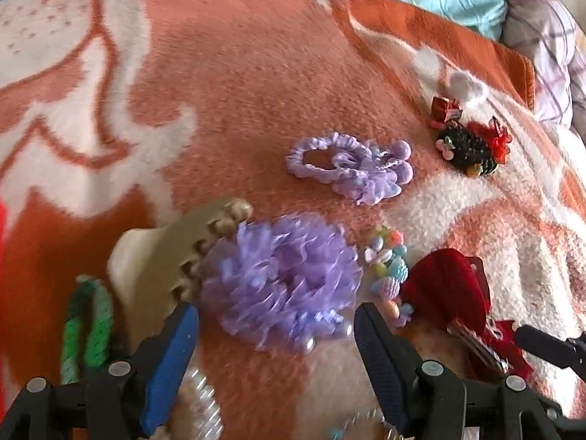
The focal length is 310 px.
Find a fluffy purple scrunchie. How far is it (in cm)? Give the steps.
Position in the image: (285, 281)
Endpoints: (202, 274), (358, 286)
Span in the image = √((358 − 202)² + (286 − 274)²) = 156 px
Real span ≈ 8.2 cm
Depth = focal length × real span ÷ span in the image = 310 × 8.2 ÷ 156 = 16.3 cm
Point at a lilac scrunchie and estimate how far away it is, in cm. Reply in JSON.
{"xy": [350, 164], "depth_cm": 21.0}
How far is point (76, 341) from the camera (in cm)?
14.5
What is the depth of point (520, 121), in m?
0.343
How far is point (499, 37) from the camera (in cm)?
44.3
